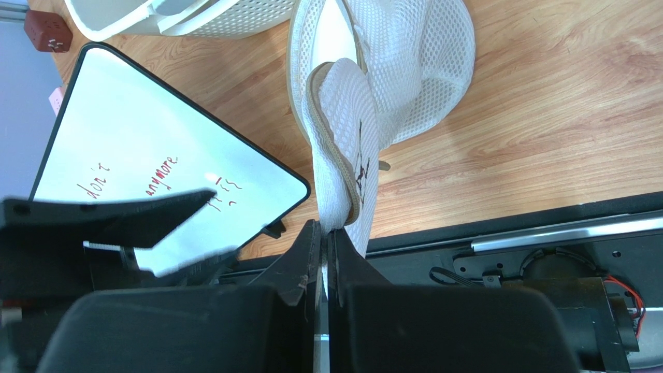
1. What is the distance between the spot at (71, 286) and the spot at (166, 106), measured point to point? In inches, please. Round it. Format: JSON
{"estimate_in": 9}
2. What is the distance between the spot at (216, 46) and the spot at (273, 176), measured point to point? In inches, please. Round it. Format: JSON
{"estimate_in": 9}
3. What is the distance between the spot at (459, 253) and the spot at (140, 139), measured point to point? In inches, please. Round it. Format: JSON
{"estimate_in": 16}
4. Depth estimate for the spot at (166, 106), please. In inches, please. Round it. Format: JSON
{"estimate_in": 15}
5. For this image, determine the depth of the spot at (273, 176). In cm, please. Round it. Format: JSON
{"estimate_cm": 44}
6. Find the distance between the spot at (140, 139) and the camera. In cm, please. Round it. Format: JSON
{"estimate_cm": 41}
